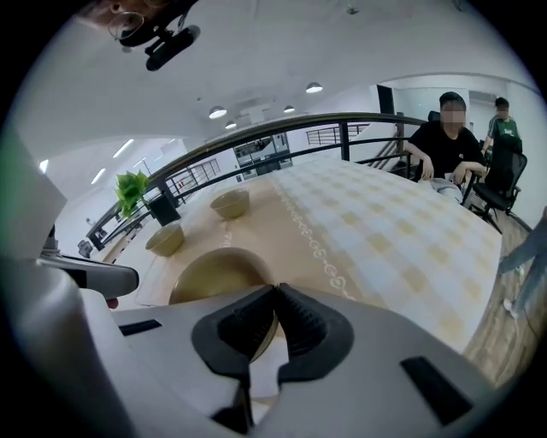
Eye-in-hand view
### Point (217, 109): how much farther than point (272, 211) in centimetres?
Approximately 250.4 centimetres

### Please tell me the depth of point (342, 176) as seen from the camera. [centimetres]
Approximately 40.0 centimetres

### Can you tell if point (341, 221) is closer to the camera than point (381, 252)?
No

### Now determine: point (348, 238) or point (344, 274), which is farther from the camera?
Point (348, 238)

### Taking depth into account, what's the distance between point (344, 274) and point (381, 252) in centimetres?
Approximately 6.8 centimetres

